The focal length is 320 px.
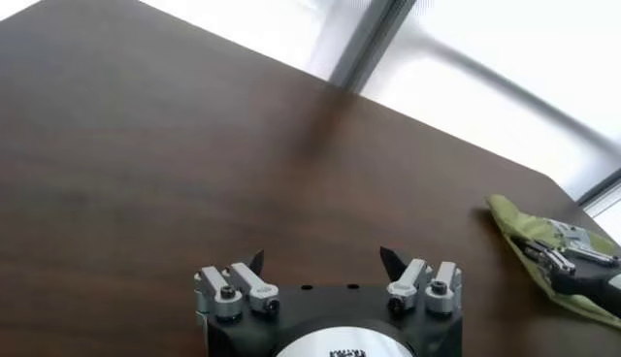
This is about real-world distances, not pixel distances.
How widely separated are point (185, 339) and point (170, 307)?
0.023m

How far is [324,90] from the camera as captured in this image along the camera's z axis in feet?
1.963

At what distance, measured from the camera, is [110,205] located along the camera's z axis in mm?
238

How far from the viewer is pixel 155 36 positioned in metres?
0.453

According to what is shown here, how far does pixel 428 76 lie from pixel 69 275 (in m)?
0.907

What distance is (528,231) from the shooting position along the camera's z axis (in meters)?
0.515

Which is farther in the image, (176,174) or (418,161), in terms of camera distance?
(418,161)

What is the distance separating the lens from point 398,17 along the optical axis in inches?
29.08

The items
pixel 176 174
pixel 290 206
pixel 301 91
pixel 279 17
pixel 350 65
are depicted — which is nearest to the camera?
pixel 176 174

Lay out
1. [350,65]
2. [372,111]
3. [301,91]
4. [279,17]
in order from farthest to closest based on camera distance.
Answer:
[350,65] > [279,17] > [372,111] > [301,91]

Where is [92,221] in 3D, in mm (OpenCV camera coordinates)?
(-154, 30, 223)

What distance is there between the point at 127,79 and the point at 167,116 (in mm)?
71

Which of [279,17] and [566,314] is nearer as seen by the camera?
[566,314]

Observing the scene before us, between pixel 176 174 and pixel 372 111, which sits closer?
pixel 176 174

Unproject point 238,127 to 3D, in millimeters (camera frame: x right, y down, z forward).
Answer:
(-89, -63, 386)

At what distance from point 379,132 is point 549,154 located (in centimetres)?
96.3

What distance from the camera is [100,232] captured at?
220 millimetres

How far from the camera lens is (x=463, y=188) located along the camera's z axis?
562 millimetres

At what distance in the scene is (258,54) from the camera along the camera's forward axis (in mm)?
578

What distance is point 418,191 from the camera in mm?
480

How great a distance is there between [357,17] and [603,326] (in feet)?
2.339

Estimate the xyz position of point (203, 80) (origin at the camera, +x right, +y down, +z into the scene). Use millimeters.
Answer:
(-146, -134, 427)

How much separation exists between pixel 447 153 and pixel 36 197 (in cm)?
64.8
